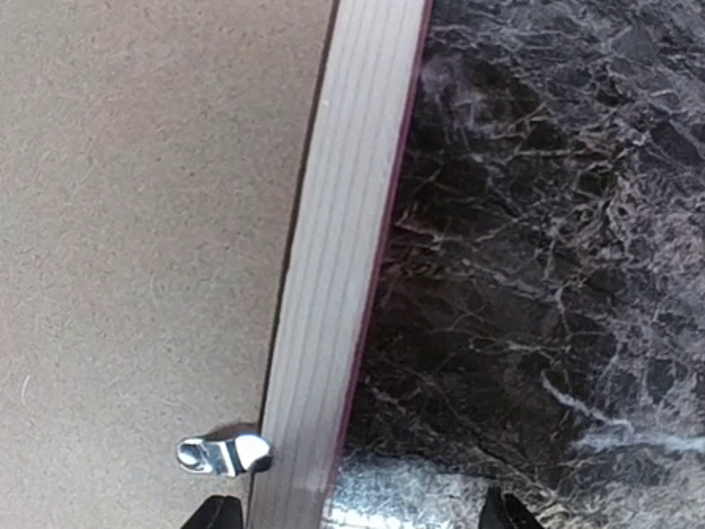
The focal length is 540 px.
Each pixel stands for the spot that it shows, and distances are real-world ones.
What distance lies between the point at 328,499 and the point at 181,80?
99 mm

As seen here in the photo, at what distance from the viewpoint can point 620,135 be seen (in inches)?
3.92

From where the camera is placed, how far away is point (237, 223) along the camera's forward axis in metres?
0.112

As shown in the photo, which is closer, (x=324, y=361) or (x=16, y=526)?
(x=324, y=361)

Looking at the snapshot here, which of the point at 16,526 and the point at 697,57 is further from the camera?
the point at 16,526

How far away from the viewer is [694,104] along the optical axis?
0.096 meters

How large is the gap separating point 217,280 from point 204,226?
0.46 inches

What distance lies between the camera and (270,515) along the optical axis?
0.115m

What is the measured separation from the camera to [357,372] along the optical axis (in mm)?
110

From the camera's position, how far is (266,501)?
0.115 m

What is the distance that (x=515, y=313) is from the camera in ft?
0.351

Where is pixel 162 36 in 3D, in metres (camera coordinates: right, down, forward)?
(-0.043, -0.051, 0.109)

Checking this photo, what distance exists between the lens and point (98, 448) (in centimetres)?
12.3

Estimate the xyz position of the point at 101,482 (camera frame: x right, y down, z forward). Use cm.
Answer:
(-6.6, 5.8, 12.4)

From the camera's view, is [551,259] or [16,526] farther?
[16,526]

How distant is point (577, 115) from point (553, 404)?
6.1 cm

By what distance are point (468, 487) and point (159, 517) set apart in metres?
0.078

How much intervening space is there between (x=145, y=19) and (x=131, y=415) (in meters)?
0.094

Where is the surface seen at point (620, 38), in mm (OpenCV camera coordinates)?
(57, -47, 97)

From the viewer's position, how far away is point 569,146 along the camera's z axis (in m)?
0.102
